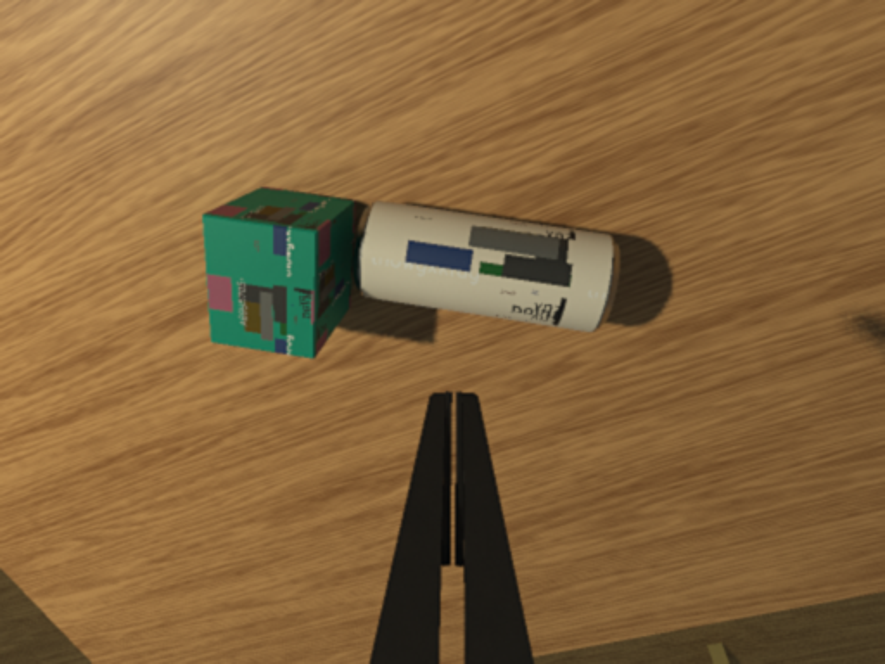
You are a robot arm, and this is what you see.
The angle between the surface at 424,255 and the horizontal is 21 degrees.
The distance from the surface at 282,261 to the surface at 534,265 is 12 centimeters.
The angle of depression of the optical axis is 64 degrees.
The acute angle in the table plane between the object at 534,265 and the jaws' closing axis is 7 degrees.
